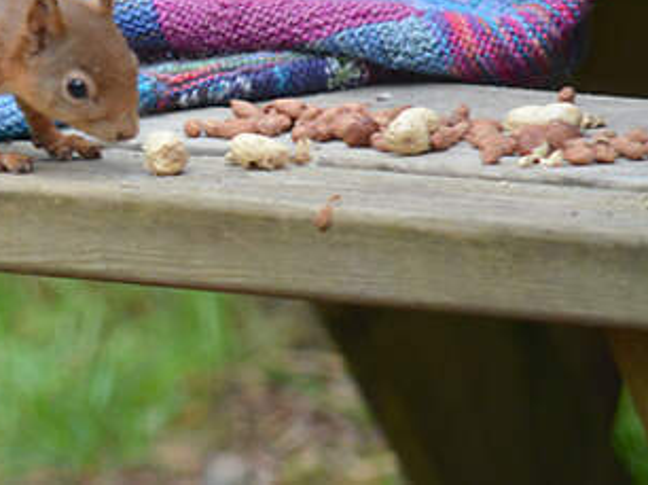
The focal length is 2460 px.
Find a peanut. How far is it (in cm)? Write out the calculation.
Location: (543, 115)
Edges: (502, 119), (583, 113)
Span in pixels = √((583 − 502)² + (119 − 113)²) = 81 px
Real span ≈ 3.7 cm
Distance = focal length × real span / span in pixels = 2460 × 3.7 / 81 = 112.4 cm
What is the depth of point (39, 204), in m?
1.054
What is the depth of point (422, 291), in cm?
98.8
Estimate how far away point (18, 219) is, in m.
1.060
